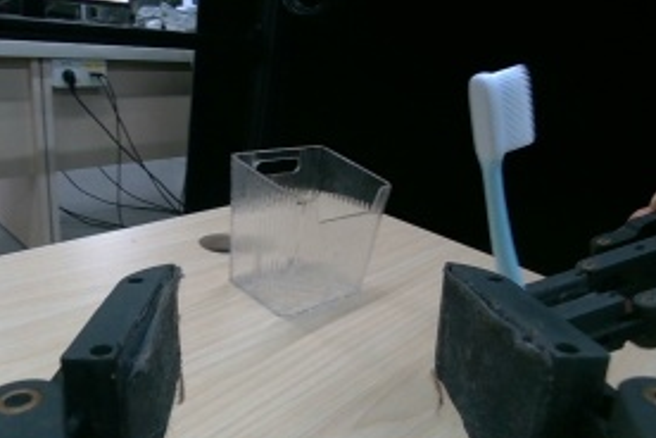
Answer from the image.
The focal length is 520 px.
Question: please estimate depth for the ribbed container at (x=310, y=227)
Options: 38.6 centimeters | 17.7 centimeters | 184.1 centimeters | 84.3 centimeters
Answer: 38.6 centimeters

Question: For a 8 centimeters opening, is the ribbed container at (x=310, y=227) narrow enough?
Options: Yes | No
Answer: No

